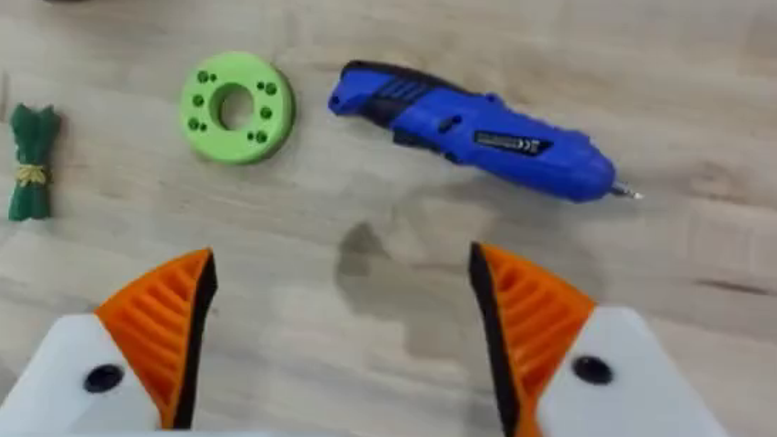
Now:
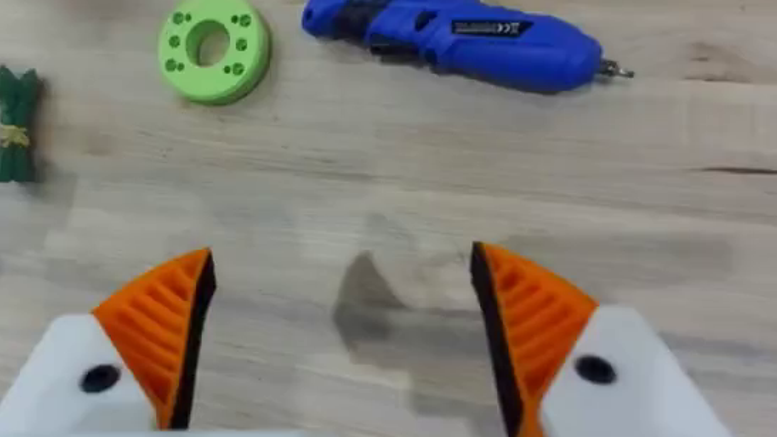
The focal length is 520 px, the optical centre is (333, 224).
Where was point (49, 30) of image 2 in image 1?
[66, 64]
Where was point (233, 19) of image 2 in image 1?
[259, 85]
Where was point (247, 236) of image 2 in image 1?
[260, 295]
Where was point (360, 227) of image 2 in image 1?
[369, 300]
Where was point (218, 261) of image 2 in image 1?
[230, 316]
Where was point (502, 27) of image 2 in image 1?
[522, 144]
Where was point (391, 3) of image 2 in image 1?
[417, 101]
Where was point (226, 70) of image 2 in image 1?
[249, 136]
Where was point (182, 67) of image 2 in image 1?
[205, 127]
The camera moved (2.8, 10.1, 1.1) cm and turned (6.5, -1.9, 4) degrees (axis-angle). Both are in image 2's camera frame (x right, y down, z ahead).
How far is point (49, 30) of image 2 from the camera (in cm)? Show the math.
Match in image 1: (66, 64)
Lens distortion: small
Without the rotation = (66, 64) rotated by (-6.5, 1.9, -4) degrees = (86, 146)
Parallax in y = 146 - 30 = 116 px
Pixels from centre = 146 - 224 = -78 px
Depth = (focal length × move down - pixels from centre × move ahead) / parallax = (520 × 10.1 - (-78) × 1.1) / 116 = (5252 - (-85.8)) / 116 = 5337.8 / 116 = 46.0 cm
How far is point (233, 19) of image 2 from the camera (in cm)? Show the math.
Match in image 1: (259, 85)
Lens distortion: small
Without the rotation = (259, 85) rotated by (-6.5, 1.9, -4) degrees = (271, 152)
Parallax in y = 152 - 19 = 133 px
Pixels from centre = 152 - 224 = -72 px
Depth = (focal length × move down - pixels from centre × move ahead) / parallax = (520 × 10.1 - (-72) × 1.1) / 133 = (5252 - (-79.2)) / 133 = 5331.2 / 133 = 40.1 cm
